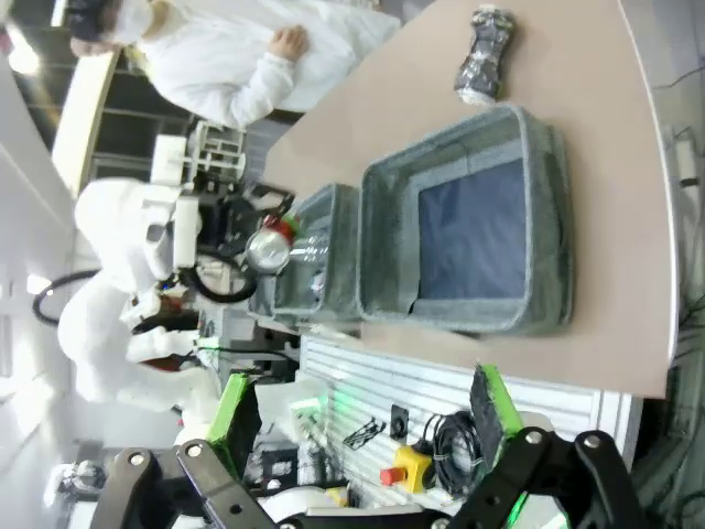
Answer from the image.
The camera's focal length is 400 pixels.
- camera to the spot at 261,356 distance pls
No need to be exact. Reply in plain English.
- Measured from the camera, the spot at 261,356 is 262 cm away.
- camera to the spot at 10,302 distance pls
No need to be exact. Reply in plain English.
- Measured from the camera, the spot at 10,302 is 256 cm away.
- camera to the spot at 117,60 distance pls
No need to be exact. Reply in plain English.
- Measured from the camera, the spot at 117,60 is 462 cm away.
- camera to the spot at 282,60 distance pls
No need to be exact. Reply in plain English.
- Measured from the camera, the spot at 282,60 is 88 cm away.
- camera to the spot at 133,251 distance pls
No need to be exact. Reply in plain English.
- Measured from the camera, the spot at 133,251 is 50 cm away.
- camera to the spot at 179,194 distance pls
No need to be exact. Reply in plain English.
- Measured from the camera, the spot at 179,194 is 46 cm away.
